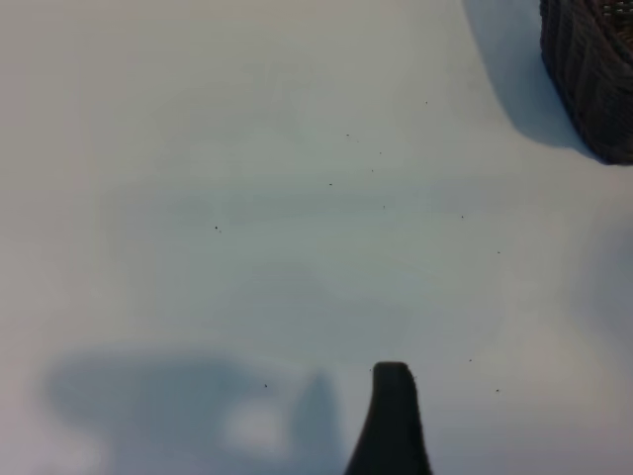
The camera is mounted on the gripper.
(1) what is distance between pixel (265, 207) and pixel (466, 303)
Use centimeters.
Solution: 16.0 cm.
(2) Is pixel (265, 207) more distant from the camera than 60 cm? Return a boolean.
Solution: False
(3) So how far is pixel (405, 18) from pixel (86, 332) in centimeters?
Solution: 39.4 cm.
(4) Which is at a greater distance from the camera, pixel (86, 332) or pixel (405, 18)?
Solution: Pixel (405, 18).
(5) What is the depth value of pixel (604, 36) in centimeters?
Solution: 36.6 cm.
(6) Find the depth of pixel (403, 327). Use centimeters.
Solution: 34.4 cm.
